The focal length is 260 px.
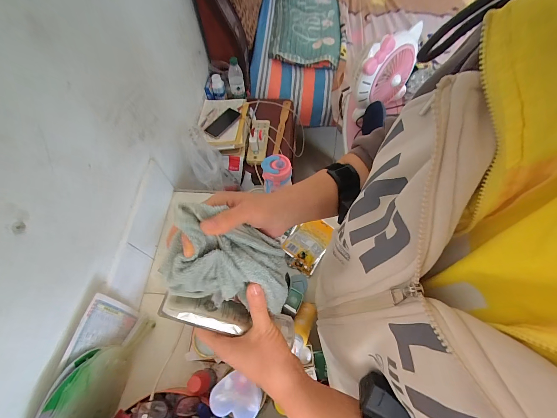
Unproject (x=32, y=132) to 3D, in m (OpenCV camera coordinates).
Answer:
(-0.395, -0.123, 0.419)

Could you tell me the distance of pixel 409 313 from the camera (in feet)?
0.63

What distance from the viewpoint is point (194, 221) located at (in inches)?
9.84

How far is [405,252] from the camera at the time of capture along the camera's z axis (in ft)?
0.63

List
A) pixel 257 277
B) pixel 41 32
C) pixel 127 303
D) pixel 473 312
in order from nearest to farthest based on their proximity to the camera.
pixel 473 312 < pixel 257 277 < pixel 41 32 < pixel 127 303

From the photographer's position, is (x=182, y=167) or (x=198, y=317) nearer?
(x=198, y=317)

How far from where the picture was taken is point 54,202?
0.46 metres

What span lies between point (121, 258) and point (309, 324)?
1.542ft

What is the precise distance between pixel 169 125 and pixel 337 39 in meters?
1.03

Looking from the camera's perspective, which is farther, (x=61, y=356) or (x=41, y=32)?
(x=61, y=356)

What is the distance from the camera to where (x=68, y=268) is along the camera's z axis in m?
0.50

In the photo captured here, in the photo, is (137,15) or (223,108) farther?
(223,108)

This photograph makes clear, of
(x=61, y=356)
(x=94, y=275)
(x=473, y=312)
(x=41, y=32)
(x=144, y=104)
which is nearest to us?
(x=473, y=312)

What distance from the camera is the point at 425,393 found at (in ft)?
0.59

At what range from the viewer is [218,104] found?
1.09m

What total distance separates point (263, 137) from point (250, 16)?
0.65 meters

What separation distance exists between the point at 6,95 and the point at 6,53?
0.194 ft

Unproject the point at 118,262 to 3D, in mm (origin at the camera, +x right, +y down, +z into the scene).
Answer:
(-379, 126, 617)

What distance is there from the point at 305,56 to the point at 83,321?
4.455 feet

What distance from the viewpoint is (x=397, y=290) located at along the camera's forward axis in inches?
7.95

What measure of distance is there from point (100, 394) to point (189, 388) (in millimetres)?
187

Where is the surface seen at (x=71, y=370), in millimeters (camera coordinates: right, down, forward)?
(-372, 290, 469)

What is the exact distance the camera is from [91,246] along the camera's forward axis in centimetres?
55.1
